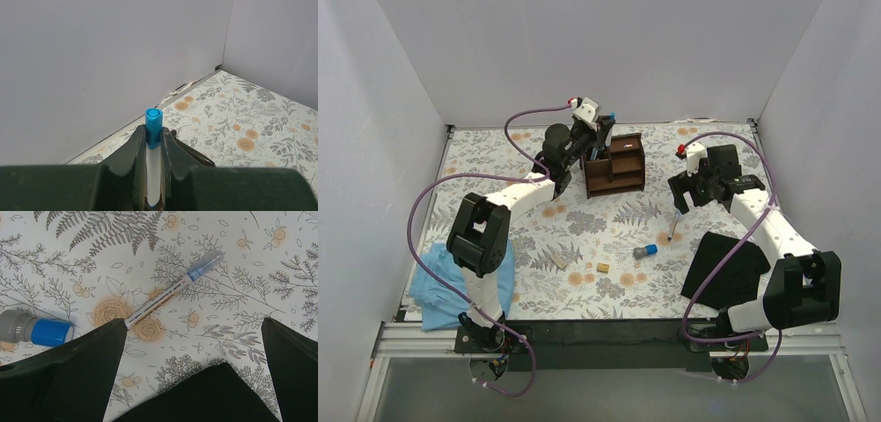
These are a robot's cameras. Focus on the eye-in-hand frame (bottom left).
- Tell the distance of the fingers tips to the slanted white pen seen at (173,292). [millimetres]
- 114 mm
